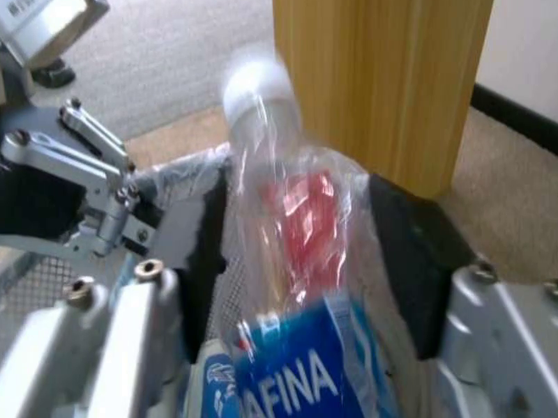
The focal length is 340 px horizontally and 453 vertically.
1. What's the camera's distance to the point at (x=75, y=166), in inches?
6 in
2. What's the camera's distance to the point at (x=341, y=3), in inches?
18 in
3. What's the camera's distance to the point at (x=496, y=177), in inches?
30 in
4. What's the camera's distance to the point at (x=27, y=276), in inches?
7 in
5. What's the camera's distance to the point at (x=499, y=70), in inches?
34 in
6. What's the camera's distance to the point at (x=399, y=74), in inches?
22 in
